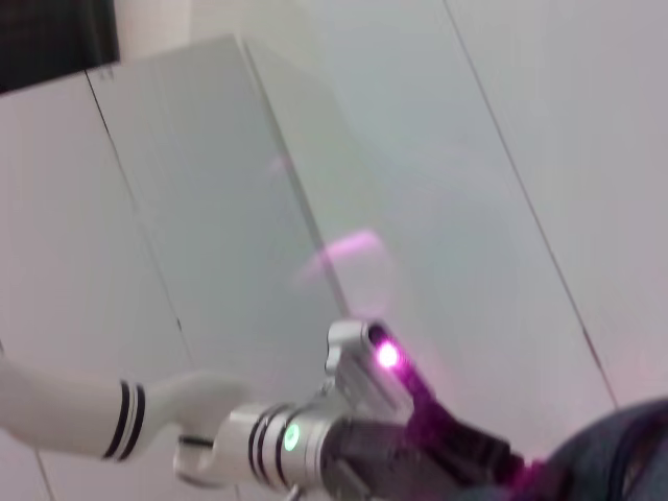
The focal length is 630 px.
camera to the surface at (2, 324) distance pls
About 131.0 cm

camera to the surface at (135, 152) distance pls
About 137.9 cm

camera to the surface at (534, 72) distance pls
About 62.8 cm

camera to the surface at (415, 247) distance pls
About 96.8 cm

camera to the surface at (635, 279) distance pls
About 60.1 cm

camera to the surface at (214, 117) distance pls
About 140.9 cm

